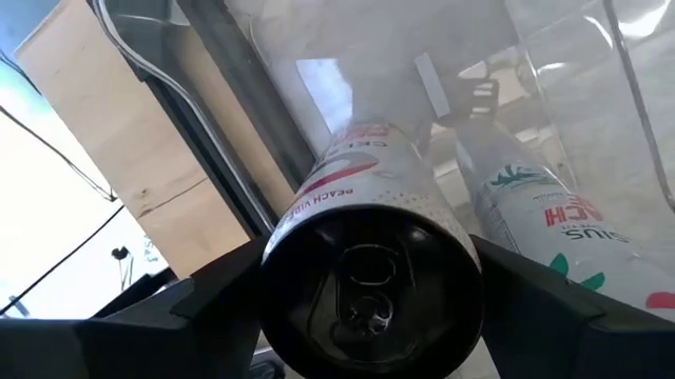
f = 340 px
Which is nearer to us in this shot, the spot at x=195, y=156 or the soda can seen at x=368, y=275?
The soda can seen at x=368, y=275

Distance from camera to the spot at x=533, y=128: does it exceed 32 cm? Yes or no?
No

Between the soda can seen at x=368, y=275 and the spot at x=195, y=156, how far is it? Give it in centimeters. Roughly is fine.
About 22 cm

quick q: the spot at x=541, y=164 farther from cam than the spot at x=493, y=318? Yes or no?
Yes

I'm trying to figure out if the spot at x=274, y=126 or the spot at x=412, y=278 is closer to the camera. Which?
The spot at x=412, y=278

How far from the camera would you say the spot at x=177, y=166 is? Give it in centimeters. Roughly is fine.
About 28 cm

How far is it from the spot at x=274, y=126 over to the spot at x=541, y=164? Give it in centimeters. Roughly is fine.
About 18 cm

Judging from the image, how far is the spot at x=533, y=128 from the spot at x=493, y=318? Give it in centimeters. Roughly is fine.
About 17 cm

